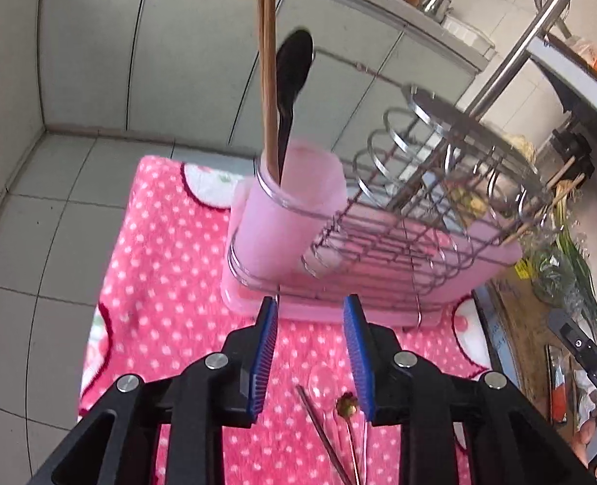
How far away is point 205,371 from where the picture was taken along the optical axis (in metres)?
0.072

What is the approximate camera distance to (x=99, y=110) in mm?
818

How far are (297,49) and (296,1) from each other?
755 mm

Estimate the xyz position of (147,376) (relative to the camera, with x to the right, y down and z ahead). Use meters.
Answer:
(-0.132, 0.118, 0.219)

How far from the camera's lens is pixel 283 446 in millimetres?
230

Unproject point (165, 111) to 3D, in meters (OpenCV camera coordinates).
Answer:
(-0.465, -0.447, 0.893)

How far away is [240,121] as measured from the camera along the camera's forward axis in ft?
3.244

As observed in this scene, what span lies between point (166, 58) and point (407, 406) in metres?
1.000

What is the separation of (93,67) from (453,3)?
59.98 inches

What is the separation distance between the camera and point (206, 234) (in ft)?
1.056

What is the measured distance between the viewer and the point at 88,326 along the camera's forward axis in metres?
0.600

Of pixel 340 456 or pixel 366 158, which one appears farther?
pixel 366 158

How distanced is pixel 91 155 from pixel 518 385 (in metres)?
1.356

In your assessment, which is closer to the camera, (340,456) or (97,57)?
(340,456)

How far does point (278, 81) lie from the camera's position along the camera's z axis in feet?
0.508

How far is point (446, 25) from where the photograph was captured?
87.7 cm

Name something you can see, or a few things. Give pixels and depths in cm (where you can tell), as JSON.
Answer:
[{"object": "clear spoon", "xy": [323, 379]}, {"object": "black spoon", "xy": [294, 66], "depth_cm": 15.5}, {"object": "gold spoon", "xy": [347, 406], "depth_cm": 26.9}, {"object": "pink dotted cloth", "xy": [170, 270], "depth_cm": 28.3}, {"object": "wire dish rack", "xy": [437, 173]}, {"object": "thin stick", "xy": [328, 446], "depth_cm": 24.0}]
